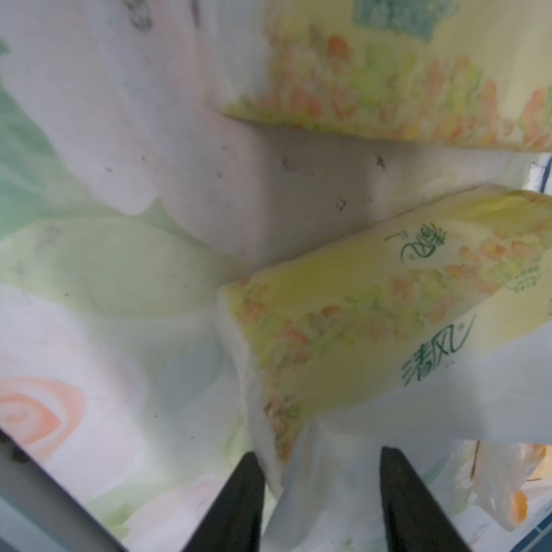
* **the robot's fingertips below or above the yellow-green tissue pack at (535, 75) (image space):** below
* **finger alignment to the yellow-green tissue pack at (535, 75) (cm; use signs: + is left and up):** (-5, +10)
